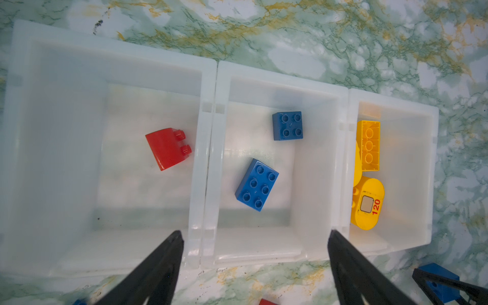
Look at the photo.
The approach-axis offset between the TCP and the red lego is 3.0 inches.
The planar move that aligns the end effector with the red lego is 2.9 inches to the left and 0.5 inches up.
